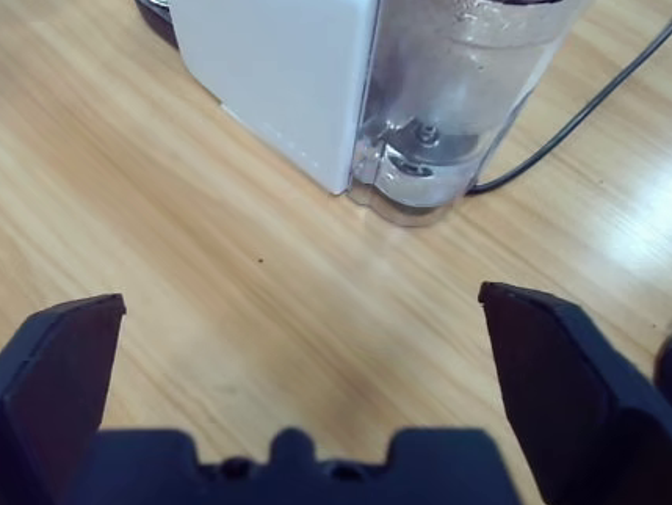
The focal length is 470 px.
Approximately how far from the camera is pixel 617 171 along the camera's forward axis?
38.2 centimetres

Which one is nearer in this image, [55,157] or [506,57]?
[506,57]

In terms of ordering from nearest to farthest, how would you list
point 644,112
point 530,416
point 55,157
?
point 530,416 < point 55,157 < point 644,112

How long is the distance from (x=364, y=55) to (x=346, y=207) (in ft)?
0.382

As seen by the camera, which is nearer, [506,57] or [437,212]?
[506,57]

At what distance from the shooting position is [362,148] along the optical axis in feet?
1.011

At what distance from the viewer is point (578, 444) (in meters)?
0.082

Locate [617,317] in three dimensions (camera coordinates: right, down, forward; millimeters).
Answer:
(185, 44, 322)

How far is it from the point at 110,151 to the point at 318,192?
16.2 centimetres

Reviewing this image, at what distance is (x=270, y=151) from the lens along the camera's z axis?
1.202ft

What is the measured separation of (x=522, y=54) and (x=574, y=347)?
0.562ft

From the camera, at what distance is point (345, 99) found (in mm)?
275

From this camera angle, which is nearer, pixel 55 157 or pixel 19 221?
pixel 19 221

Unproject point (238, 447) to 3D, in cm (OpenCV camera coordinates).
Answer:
(-5.7, 11.4, 25.8)

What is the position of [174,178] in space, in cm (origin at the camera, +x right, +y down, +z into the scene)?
(-12.0, -5.5, 34.7)

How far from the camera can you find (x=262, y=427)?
0.265 metres

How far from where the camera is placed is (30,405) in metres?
0.072

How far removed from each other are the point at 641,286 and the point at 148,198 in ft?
1.144

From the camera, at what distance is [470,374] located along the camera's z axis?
0.293 metres

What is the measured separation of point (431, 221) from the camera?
340 millimetres

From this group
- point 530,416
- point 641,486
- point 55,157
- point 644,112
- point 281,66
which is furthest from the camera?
point 644,112

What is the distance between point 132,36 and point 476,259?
0.342 meters

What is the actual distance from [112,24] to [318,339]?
0.338 m
